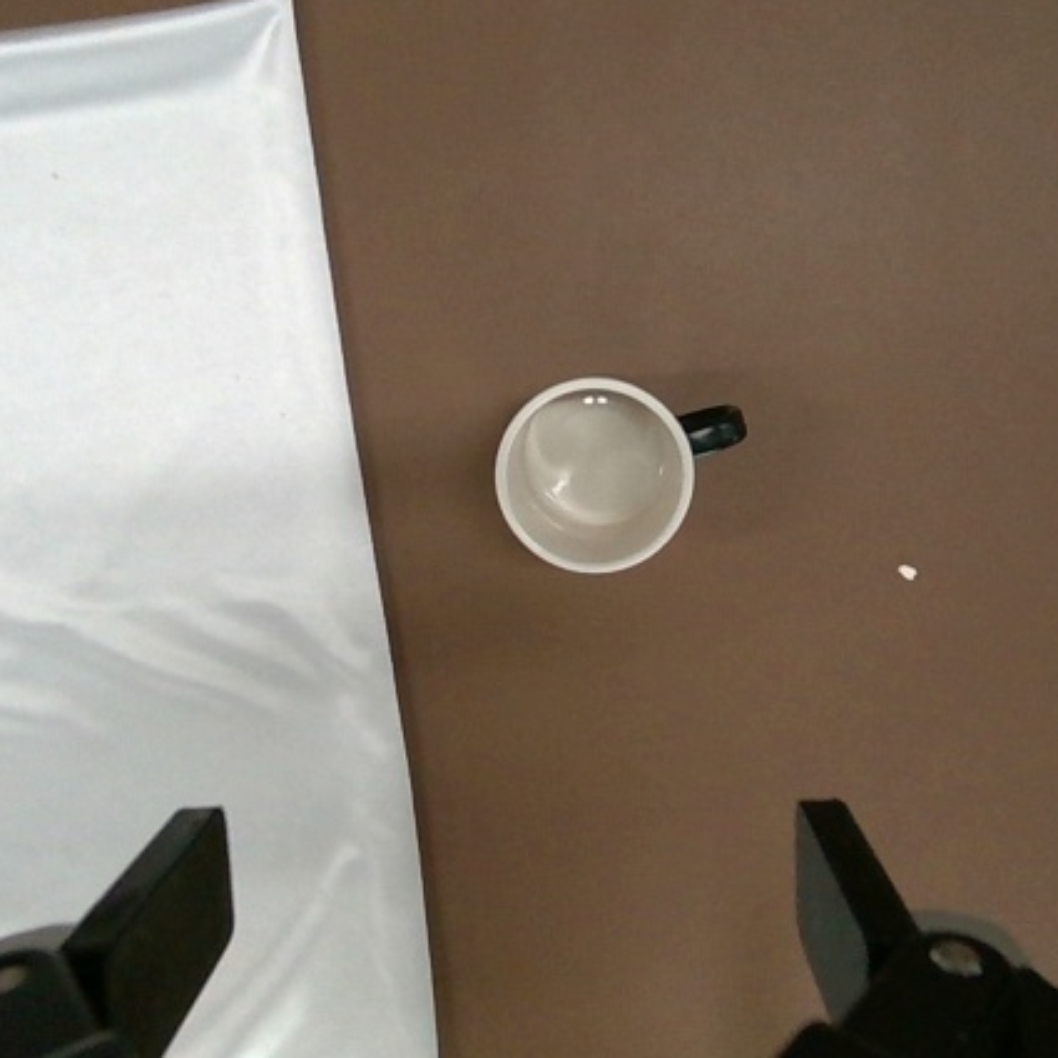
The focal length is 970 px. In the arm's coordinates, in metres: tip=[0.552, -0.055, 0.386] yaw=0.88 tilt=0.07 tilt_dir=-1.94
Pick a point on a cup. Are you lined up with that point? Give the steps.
Cup: at (598, 456)
Going straight down, the gripper lands at: (598, 477)
Offset right in the image: about 0.000 m
Offset up in the image: about 0.012 m
Image right, in the arm's axes = (cos(yaw), sin(yaw)) = (cos(0.88), sin(0.88)) = (0.637, 0.771)
Image up, in the arm's axes = (-sin(yaw), cos(yaw)) = (-0.771, 0.637)
Move = offset right * image right + offset up * image up = 0.000 * (0.637, 0.771) + 0.012 * (-0.771, 0.637) = (-0.009, 0.008) m
Goal = tip + move = (0.552, -0.055) + (-0.009, 0.008) = (0.543, -0.047) m
Distance to move = sqrt((-0.009)^2 + 0.008^2) = 0.012 m
Lined up (within 0.02 m)? 0.012 < 0.02, so yes
